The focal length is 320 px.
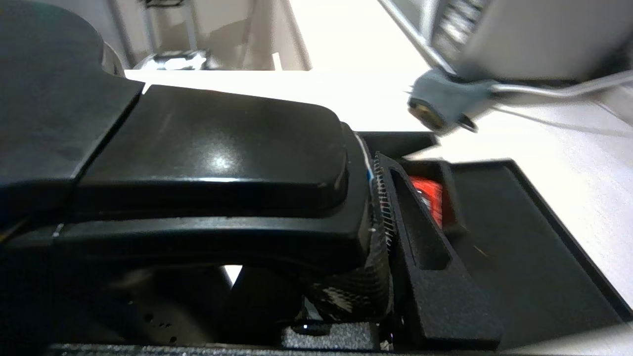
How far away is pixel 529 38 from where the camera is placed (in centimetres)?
55.0

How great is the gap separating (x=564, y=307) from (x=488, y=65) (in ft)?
1.335

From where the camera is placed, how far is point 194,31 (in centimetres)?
122.6

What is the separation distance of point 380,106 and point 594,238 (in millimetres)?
359

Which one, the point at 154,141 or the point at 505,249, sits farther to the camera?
the point at 505,249

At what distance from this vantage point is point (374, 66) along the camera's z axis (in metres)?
0.622

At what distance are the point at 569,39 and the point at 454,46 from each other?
0.758 feet

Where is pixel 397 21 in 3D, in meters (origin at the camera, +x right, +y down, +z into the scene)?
(0.186, -0.377, 0.758)

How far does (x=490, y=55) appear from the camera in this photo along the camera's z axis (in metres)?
0.549

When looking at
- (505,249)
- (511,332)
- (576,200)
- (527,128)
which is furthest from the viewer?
(527,128)

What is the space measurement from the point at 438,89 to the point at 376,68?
141mm

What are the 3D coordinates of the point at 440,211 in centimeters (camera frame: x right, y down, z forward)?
(13.5, 3.6, 35.5)

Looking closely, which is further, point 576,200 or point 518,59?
point 518,59

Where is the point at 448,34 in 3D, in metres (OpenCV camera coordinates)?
(0.229, -0.256, 0.563)

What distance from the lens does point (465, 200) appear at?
431 mm

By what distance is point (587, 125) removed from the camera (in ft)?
1.964

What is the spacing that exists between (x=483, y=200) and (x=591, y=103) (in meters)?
0.426

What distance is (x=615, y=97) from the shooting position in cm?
63.1

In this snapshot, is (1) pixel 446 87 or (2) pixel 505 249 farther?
(1) pixel 446 87

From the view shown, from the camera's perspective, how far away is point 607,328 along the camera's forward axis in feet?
1.145

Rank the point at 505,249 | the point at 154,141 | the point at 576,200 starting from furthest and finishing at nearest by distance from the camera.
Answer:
the point at 576,200, the point at 505,249, the point at 154,141

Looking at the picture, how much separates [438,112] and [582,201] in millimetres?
252

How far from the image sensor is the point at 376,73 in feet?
1.982
